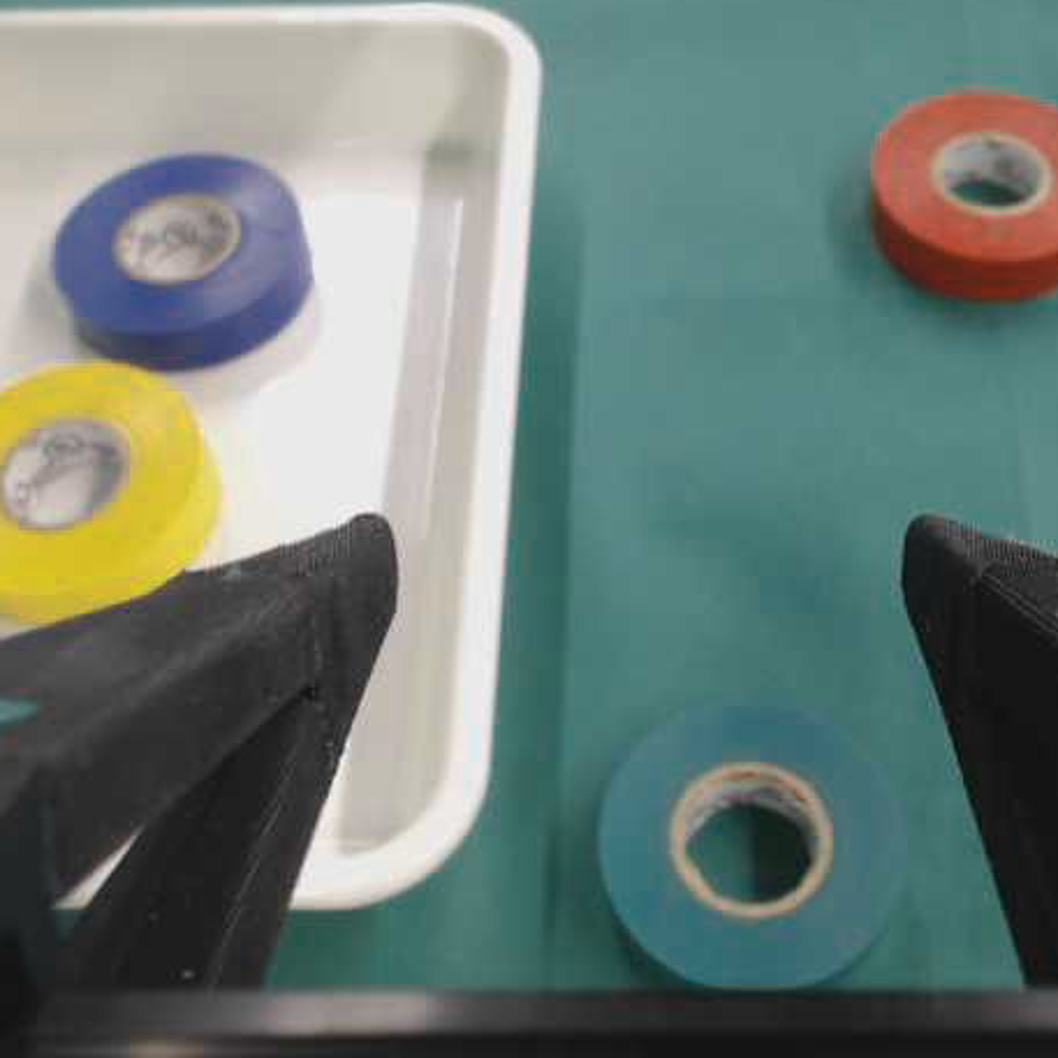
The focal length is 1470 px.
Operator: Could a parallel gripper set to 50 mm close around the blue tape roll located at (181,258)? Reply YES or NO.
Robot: NO.
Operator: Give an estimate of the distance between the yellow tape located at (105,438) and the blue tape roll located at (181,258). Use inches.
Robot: That's roughly 3.0 in.
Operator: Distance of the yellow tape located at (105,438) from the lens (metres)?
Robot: That's 0.413 m.
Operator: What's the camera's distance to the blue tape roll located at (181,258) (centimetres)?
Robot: Around 46.0 cm.
